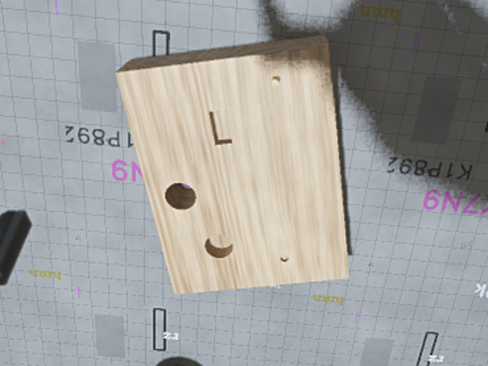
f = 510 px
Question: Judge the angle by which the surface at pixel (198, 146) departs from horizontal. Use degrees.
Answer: 0°

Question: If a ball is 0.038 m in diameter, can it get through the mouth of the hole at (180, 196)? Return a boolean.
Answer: false

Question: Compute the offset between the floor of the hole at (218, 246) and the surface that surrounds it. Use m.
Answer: 0.015 m

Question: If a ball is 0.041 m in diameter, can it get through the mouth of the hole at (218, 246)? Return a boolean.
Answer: false

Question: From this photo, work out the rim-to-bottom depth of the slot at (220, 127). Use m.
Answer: 0.010 m

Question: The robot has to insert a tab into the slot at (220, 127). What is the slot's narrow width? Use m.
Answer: 0.013 m

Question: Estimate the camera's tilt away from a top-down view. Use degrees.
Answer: 28°

